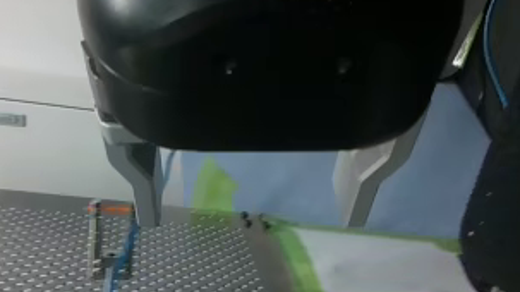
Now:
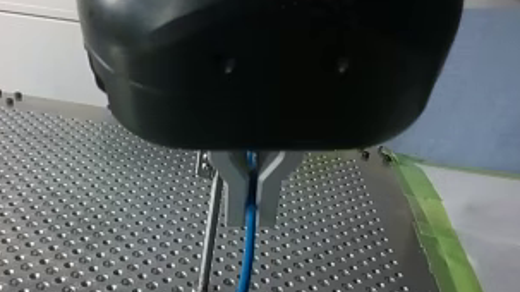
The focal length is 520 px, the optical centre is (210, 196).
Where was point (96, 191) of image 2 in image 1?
out of view
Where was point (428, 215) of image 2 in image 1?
[303, 279]
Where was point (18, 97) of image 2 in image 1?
out of view
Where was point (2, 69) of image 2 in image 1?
out of view
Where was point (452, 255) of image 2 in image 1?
out of view
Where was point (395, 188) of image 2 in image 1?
[275, 254]
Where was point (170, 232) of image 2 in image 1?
out of view
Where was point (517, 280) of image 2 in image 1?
out of view
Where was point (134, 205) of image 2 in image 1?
out of view
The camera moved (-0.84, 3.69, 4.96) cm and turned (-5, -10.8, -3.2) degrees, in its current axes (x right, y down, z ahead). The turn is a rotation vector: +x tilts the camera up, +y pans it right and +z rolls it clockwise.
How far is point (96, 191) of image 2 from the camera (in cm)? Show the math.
Match in image 1: out of view, so can't triangulate
Depth: about 53.8 cm
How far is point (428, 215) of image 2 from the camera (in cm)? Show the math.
Match in image 1: (303, 279)
Lens distortion: small
Corrected for the turn = (303, 279) rotated by (5, 10.8, 3.2) degrees = (404, 244)
Parallax in y = 244 - 215 = 29 px
Pixels from centre = 244 - 196 = 48 px
Depth = (focal length * move down - pixels from centre * move ahead) / parallax = (520 * 3.69 - 48 * 4.96) / 29 = (1918.8 - 238.08) / 29 = 1680.72 / 29 = 58.0 cm
